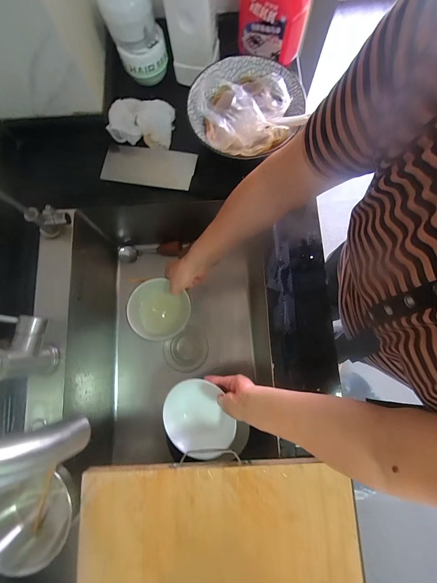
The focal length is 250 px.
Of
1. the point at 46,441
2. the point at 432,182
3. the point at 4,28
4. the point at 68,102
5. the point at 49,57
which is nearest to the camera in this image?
the point at 46,441

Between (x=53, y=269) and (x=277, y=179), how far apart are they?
43.8cm

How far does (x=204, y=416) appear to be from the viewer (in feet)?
1.664

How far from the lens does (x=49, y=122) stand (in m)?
0.482

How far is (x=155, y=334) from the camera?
0.528 meters

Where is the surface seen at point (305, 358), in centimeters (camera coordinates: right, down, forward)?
(14.3, 11.1, 42.0)

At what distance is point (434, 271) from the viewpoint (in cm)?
20.1

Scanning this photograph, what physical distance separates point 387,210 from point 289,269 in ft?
0.741

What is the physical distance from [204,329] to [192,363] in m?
0.343

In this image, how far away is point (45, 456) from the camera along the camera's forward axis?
0.142 meters

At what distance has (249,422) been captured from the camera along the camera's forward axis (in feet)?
1.229

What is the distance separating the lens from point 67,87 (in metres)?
0.423

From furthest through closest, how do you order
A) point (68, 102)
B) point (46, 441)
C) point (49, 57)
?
point (68, 102) > point (49, 57) > point (46, 441)

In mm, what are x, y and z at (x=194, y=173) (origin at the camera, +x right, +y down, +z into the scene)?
(-47, -226, 487)

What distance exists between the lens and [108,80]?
45.3 cm

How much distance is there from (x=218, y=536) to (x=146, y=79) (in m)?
0.781

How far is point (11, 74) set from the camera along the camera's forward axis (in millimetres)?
401

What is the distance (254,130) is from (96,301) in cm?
59.8

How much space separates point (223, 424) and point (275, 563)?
208mm

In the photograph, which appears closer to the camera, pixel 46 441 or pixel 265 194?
pixel 46 441

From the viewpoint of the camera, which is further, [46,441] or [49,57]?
[49,57]

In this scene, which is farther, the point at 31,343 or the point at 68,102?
the point at 68,102

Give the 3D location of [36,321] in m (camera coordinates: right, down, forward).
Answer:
(-0.273, 0.045, 0.381)
